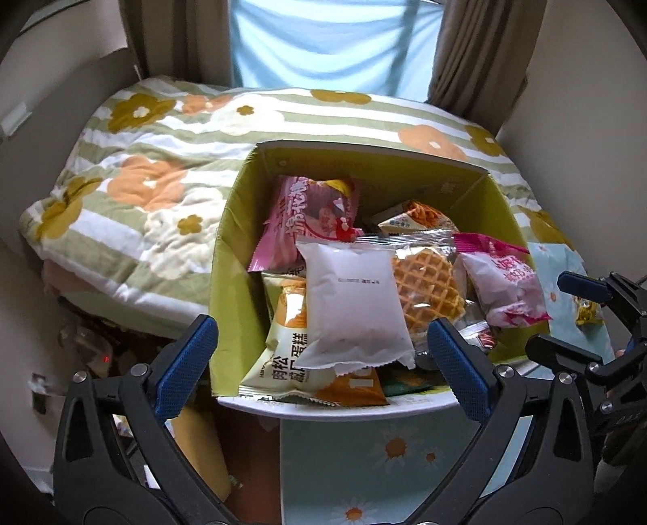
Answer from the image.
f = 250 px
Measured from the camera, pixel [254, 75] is 45 in away.
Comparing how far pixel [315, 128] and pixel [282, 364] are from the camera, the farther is pixel [315, 128].
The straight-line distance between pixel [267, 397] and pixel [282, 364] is 1 in.
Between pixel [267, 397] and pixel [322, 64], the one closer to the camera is pixel [267, 397].
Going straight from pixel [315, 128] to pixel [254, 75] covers 29 in.
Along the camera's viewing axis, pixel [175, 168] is 26 in out.
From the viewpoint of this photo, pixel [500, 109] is 39 in away.
